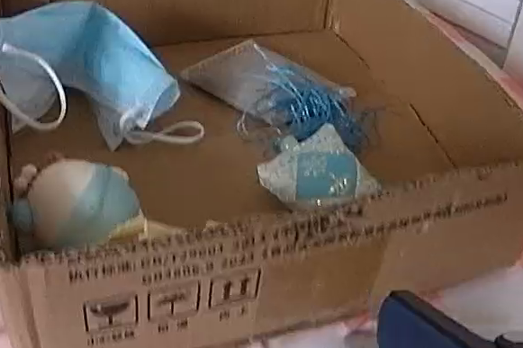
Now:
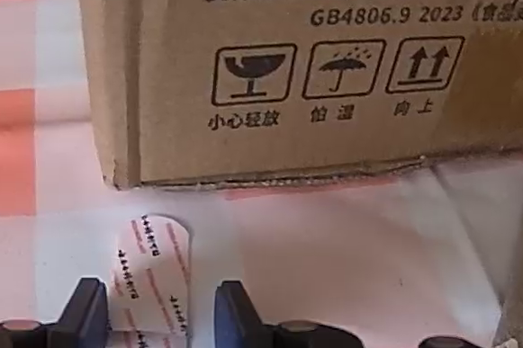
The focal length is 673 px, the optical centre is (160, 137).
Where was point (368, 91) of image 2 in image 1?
[195, 310]
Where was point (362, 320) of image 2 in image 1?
out of view
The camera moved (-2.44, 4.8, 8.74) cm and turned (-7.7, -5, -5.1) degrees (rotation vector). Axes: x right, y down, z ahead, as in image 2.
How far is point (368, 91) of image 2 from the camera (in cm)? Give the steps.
Match in image 1: (195, 310)
Lens distortion: too large to triangulate
Depth ≈ 17.7 cm
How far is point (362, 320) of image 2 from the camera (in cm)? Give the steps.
Match in image 1: out of view, so can't triangulate
Depth ≈ 17.1 cm
